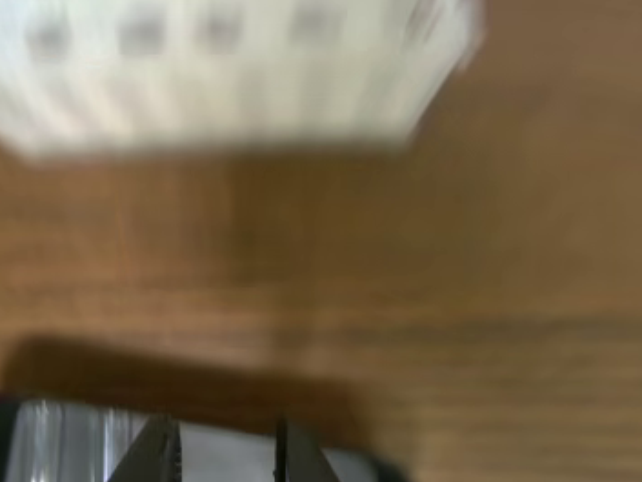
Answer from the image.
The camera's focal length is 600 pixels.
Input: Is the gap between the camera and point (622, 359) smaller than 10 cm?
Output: no
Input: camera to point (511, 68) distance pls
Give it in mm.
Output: 294 mm
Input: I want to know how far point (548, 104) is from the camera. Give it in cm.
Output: 29.2 cm
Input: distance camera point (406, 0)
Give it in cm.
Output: 20.1 cm
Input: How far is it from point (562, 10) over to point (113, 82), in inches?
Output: 8.3 in
